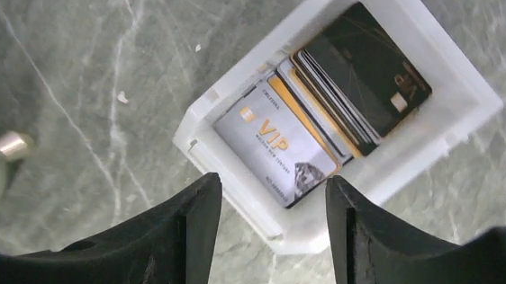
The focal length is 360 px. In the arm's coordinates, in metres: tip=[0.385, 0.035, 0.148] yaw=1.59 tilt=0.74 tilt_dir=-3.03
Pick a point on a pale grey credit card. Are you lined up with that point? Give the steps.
Pale grey credit card: pixel (260, 128)
Where the gripper would land, going straight down: (296, 139)
Error right in the picture ≈ -0.027 m
Error up in the picture ≈ 0.008 m
Picture right, in the arm's axes = (cos(yaw), sin(yaw)) = (cos(1.59), sin(1.59)) = (-0.019, 1.000)
Picture up, in the arm's axes = (-sin(yaw), cos(yaw)) = (-1.000, -0.019)
Move = error right · picture right + error up · picture up = -0.027 · (-0.019, 1.000) + 0.008 · (-1.000, -0.019) = (-0.007, -0.027) m
New position = tip + move = (0.385, 0.035) + (-0.007, -0.027) = (0.378, 0.008) m
Distance to move = √((-0.007)² + (-0.027)²) = 0.028 m
Lined up (within 0.02 m)? 0.028 ≥ 0.02, so no
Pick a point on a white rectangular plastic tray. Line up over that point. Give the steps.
White rectangular plastic tray: pixel (463, 102)
Where the gripper would land, going straight down: (296, 139)
Error right in the picture ≈ 0.102 m
Error up in the picture ≈ 0.030 m
Picture right, in the arm's axes = (cos(yaw), sin(yaw)) = (cos(1.59), sin(1.59)) = (-0.019, 1.000)
Picture up, in the arm's axes = (-sin(yaw), cos(yaw)) = (-1.000, -0.019)
Move = error right · picture right + error up · picture up = 0.102 · (-0.019, 1.000) + 0.030 · (-1.000, -0.019) = (-0.032, 0.101) m
New position = tip + move = (0.385, 0.035) + (-0.032, 0.101) = (0.353, 0.136) m
Distance to move = √((-0.032)² + 0.101²) = 0.106 m
Lined up before the move (within 0.02 m)? 0.106 ≥ 0.02, so no
